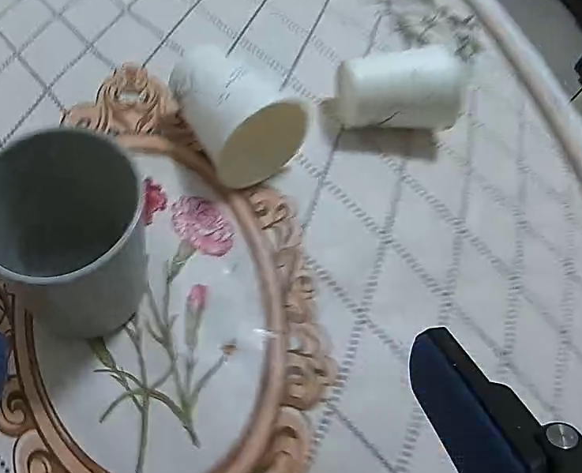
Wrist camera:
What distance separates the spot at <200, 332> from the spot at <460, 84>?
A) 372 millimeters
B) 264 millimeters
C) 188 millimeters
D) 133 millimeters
B

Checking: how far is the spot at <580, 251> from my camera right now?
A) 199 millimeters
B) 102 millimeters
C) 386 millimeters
C

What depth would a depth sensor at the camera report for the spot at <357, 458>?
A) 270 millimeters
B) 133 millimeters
A

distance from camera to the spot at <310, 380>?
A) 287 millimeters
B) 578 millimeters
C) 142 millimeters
A

